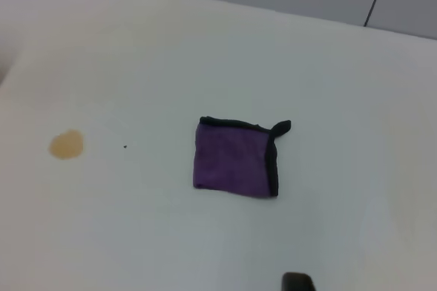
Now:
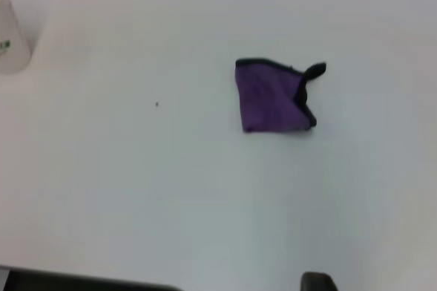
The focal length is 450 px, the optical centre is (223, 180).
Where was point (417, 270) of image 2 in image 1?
out of view
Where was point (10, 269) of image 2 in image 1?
out of view
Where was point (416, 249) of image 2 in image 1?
out of view
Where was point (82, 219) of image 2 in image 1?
[29, 260]
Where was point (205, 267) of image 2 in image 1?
out of view
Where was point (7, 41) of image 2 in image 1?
out of view
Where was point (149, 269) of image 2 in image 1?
out of view
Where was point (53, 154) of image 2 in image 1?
[6, 186]
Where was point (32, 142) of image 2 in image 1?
out of view
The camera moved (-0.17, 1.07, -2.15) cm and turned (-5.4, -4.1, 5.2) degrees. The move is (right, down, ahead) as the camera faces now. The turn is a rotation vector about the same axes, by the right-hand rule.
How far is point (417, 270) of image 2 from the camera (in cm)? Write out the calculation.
Same point in image 1: out of view, so can't triangulate
Depth by eye ≈ 52.1 cm
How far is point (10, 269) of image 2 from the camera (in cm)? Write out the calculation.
Same point in image 1: out of view, so can't triangulate
Depth by eye ≈ 53.6 cm
